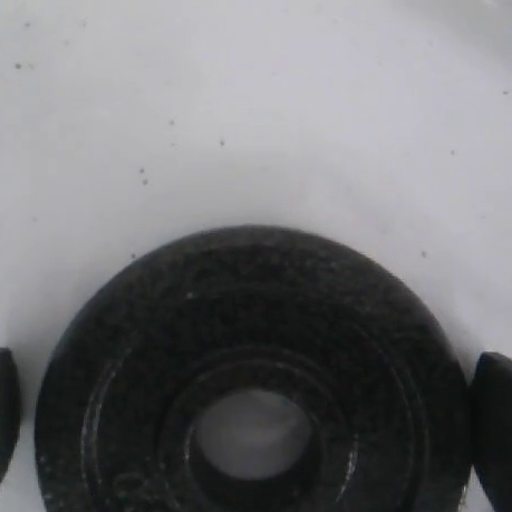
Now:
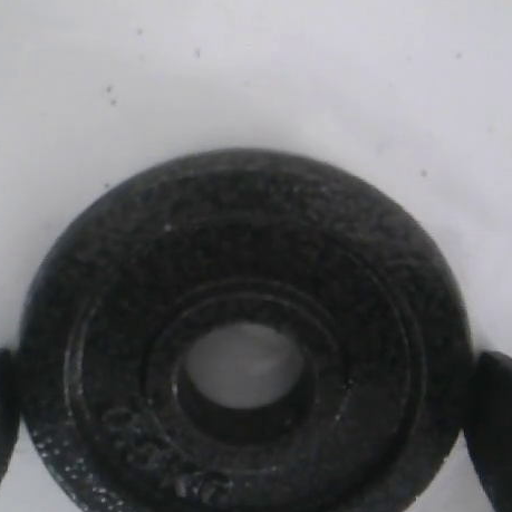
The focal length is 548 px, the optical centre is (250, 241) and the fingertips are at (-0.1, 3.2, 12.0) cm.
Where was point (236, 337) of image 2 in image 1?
[248, 405]
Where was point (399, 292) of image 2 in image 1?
[403, 364]
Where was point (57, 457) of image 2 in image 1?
out of view
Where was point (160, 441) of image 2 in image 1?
[168, 508]
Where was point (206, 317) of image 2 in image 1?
[221, 382]
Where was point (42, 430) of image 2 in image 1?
[56, 492]
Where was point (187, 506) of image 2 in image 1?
out of view
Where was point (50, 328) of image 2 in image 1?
[73, 389]
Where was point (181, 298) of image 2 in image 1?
[197, 363]
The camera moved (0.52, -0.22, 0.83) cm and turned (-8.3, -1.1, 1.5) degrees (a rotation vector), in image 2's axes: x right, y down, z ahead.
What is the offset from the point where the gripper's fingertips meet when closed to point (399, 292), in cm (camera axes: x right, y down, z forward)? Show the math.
Match in image 1: (403, 364)
Lens distortion: small
With the camera's turn undone = (403, 364) rotated by (8.3, 1.1, -1.5) degrees = (413, 279)
Disparity in x = 413 - 399 = 14 px
Pixels from centre = 413 - 250 = 163 px
Depth = (focal length · move right - pixels from centre · move ahead) / disparity = (548 · 0.52 - 163 · 0.83) / 14 = (284.96 - 135.29) / 14 = 149.67 / 14 = 10.7 cm
Right of the camera = (x - centre x) · depth / focal length = (399 - 250) · 10.7 / 548 = 2.9 cm
Down from the camera = (y - centre y) · depth / focal length = (292 - 241) · 10.7 / 548 = 1.0 cm
Offset = (right, down, depth) - fingertips = (2.9, 1.0, 10.7) - (-0.1, 3.2, 12.0) = (3.0, -2.2, -1.3) cm
Would closing now pinch that exact spot? no
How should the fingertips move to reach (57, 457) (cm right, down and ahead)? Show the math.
Match in image 1: out of view, so can't triangulate
Depth ≈ 11.2 cm
Right of the camera = (x - centre x) · depth / focal length = (57 - 250) · 11.2 / 548 = -3.9 cm
Down from the camera = (y - centre y) · depth / focal length = (457 - 241) · 11.2 / 548 = 4.4 cm
Offset = (right, down, depth) - fingertips = (-3.9, 4.4, 11.2) - (-0.1, 3.2, 12.0) = (-3.8, 1.2, -0.8) cm
Would closing now pinch that exact spot? maybe
